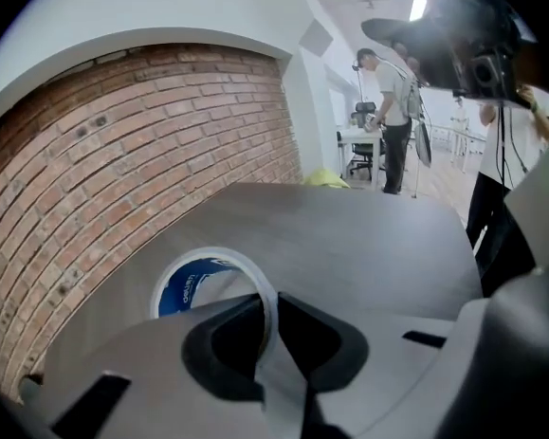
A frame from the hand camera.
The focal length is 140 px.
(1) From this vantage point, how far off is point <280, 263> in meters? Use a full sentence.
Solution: Point <280, 263> appears at a camera distance of 0.238 m.
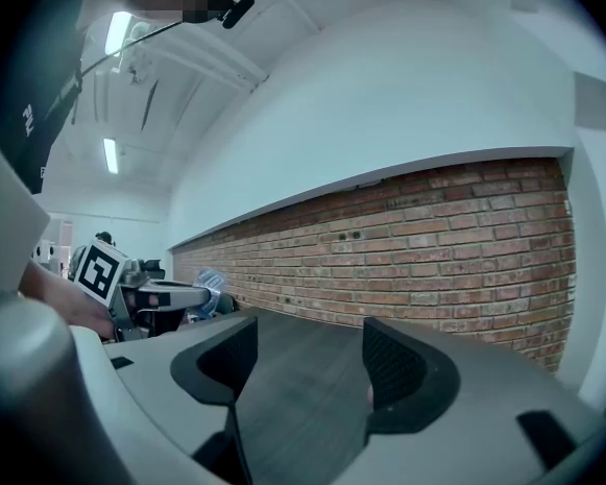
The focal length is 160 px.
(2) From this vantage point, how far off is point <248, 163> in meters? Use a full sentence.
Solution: Point <248, 163> appears at a camera distance of 1.061 m.
